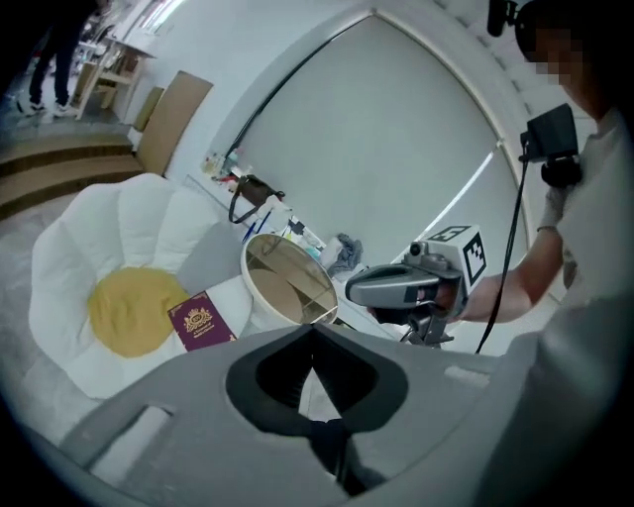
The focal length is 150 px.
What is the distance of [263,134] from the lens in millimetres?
1018

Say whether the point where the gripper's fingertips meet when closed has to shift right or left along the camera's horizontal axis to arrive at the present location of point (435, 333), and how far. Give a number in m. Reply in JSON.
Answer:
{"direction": "right", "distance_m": 0.152}

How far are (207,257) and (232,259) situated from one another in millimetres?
118

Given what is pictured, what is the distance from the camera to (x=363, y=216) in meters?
1.196

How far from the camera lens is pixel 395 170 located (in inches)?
40.38

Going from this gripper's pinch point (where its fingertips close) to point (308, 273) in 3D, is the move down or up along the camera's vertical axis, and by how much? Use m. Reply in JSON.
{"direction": "down", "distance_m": 0.125}

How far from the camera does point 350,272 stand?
122.4 cm

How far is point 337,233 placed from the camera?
4.176ft

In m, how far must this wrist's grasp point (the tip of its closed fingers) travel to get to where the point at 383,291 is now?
0.075

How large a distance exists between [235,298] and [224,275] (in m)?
0.125

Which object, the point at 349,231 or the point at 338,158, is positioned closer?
the point at 338,158

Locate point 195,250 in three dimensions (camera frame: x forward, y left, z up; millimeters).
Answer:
(575, 546, 4)

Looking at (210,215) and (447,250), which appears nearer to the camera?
(447,250)

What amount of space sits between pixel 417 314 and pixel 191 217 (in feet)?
2.701

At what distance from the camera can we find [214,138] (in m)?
0.831

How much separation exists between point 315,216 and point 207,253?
0.862 metres

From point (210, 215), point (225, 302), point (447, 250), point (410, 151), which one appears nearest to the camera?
point (447, 250)

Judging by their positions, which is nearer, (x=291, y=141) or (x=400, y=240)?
(x=291, y=141)

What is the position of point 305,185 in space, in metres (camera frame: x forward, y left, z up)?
(1.152, 0.082, 0.530)

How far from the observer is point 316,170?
1.101 m

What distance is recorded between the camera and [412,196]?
42.70 inches

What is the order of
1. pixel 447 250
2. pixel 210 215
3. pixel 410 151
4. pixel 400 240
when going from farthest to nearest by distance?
1. pixel 400 240
2. pixel 410 151
3. pixel 210 215
4. pixel 447 250

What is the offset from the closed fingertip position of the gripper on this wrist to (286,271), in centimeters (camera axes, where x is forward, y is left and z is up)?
(109.3, 24.5, -11.8)

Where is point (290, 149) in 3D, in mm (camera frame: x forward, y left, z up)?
(1052, 199, 815)

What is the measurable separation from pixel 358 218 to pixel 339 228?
17.9 cm

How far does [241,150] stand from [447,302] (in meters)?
1.551

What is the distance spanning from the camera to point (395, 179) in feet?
3.455
